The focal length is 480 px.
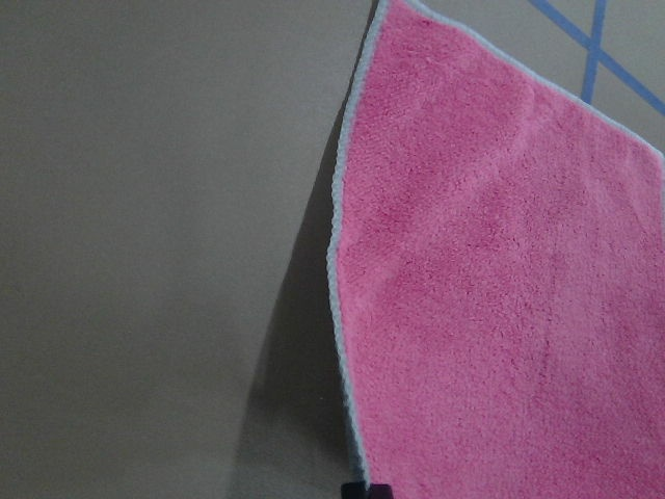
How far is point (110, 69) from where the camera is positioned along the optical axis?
0.592 ft

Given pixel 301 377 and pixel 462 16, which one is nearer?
pixel 301 377

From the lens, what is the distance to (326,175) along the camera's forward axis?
0.216 m

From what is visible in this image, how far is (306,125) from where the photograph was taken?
0.214 metres

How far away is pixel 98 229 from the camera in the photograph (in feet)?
0.563

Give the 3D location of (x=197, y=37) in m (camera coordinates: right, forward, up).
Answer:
(-0.055, 0.197, 0.088)

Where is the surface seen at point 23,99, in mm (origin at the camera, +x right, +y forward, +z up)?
(-107, 166, 53)

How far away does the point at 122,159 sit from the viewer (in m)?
0.178

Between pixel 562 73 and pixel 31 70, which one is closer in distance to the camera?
pixel 31 70

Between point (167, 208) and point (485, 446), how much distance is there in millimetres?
175

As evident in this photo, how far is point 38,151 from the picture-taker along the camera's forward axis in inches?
6.54

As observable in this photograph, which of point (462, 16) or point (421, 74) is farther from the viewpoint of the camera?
point (462, 16)

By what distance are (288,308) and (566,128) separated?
207 millimetres

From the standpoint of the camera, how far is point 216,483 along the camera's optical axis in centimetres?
17.9

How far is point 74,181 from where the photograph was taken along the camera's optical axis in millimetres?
170

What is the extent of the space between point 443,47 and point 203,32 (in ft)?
0.405

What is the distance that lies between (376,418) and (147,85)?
0.160 meters
